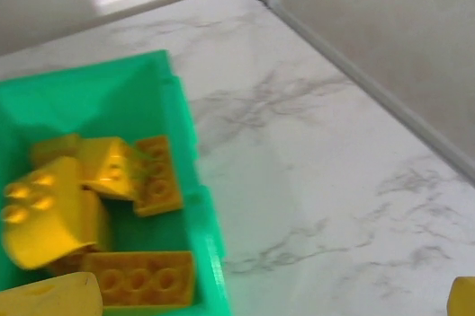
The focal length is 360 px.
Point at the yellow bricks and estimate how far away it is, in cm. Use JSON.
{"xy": [49, 218], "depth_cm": 18.5}
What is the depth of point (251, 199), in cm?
25.3
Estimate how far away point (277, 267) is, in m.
0.221
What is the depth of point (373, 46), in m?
0.369
